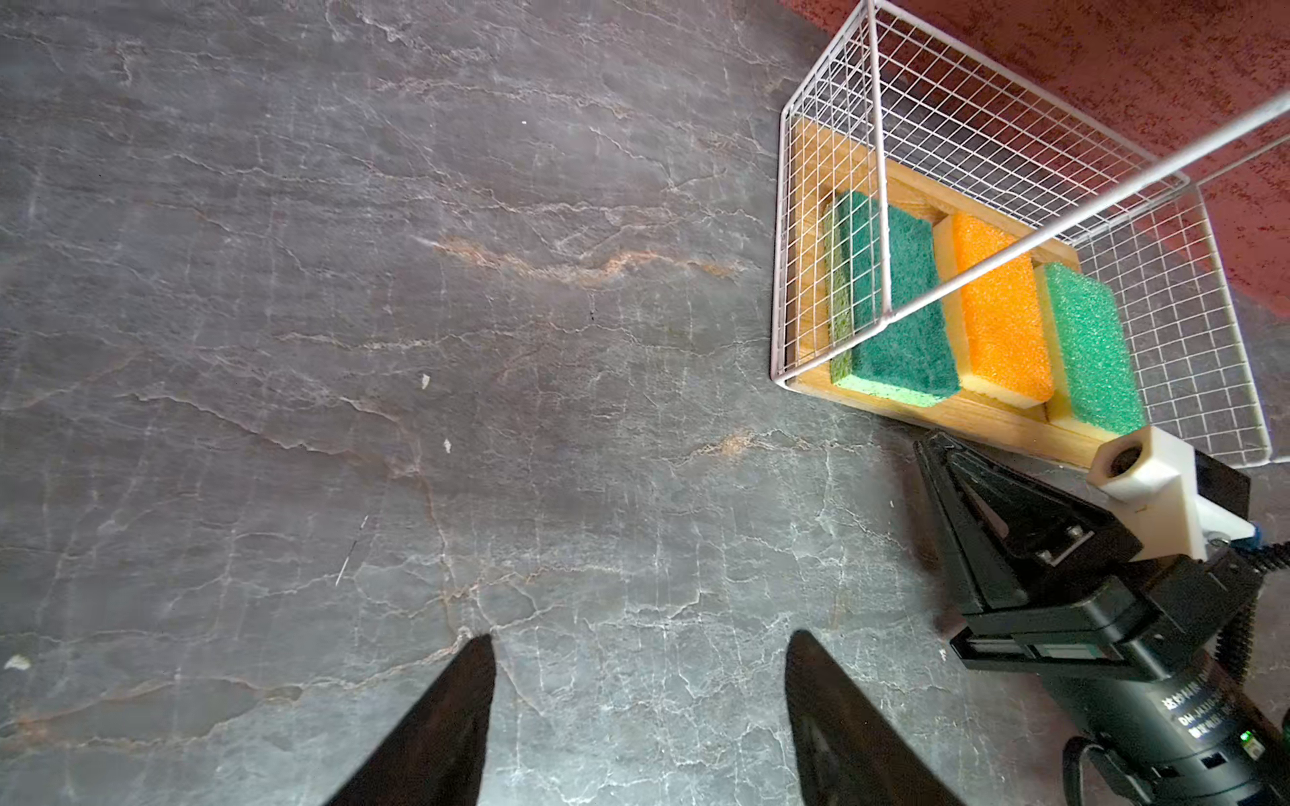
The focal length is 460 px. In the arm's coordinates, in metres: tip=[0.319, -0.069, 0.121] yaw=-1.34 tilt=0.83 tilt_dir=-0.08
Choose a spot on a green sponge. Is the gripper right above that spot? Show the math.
Green sponge: at (897, 365)
Where the gripper would land: (551, 608)
Gap right in the image ≈ 0.179 m
Gap up in the image ≈ 0.114 m
Image right, in the arm's axes = (cos(yaw), sin(yaw)) = (cos(-1.34), sin(-1.34)) = (0.229, -0.973)
Image up, in the arm's axes = (-sin(yaw), cos(yaw)) = (0.973, 0.229)
Move = gap right × image right + gap up × image up = 0.179 × (0.229, -0.973) + 0.114 × (0.973, 0.229) = (0.152, -0.148) m
Target = tip + move = (0.319, -0.069) + (0.152, -0.148) = (0.471, -0.217) m
Length of the move = √(0.152² + (-0.148)²) = 0.212 m
Lined up (within 0.02 m)? 0.212 ≥ 0.02, so no
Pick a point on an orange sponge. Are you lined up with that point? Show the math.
Orange sponge: at (992, 309)
Where the gripper would land: (551, 608)
Gap right in the image ≈ 0.274 m
Gap up in the image ≈ 0.165 m
Image right, in the arm's axes = (cos(yaw), sin(yaw)) = (cos(-1.34), sin(-1.34)) = (0.229, -0.973)
Image up, in the arm's axes = (-sin(yaw), cos(yaw)) = (0.973, 0.229)
Move = gap right × image right + gap up × image up = 0.274 × (0.229, -0.973) + 0.165 × (0.973, 0.229) = (0.223, -0.229) m
Target = tip + move = (0.319, -0.069) + (0.223, -0.229) = (0.542, -0.298) m
Length of the move = √(0.223² + (-0.229)²) = 0.320 m
Lined up (within 0.02 m)? 0.320 ≥ 0.02, so no
